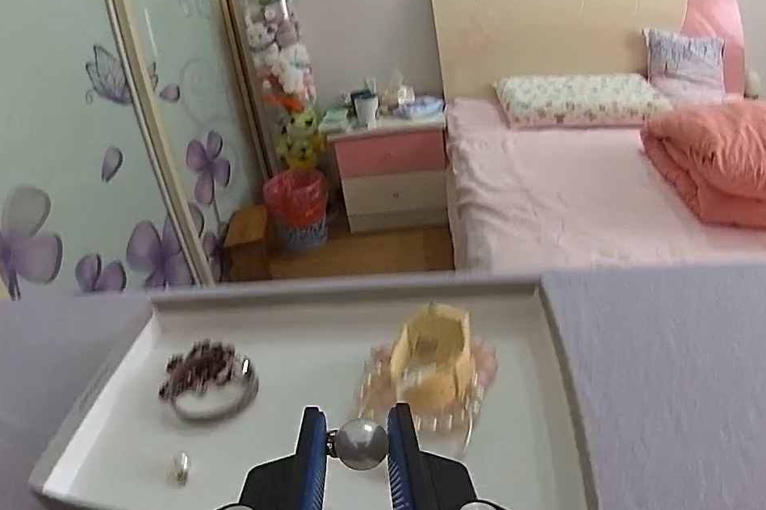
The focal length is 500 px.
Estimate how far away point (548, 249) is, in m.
0.99
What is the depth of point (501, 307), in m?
0.36
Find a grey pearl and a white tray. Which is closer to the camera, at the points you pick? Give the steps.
Grey pearl: pixel (360, 444), depth ≈ 12.3 cm
White tray: pixel (105, 470), depth ≈ 29.7 cm
Compare the depths: 12.3 < 29.7
Closer to the camera: grey pearl
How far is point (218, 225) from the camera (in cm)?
184.0
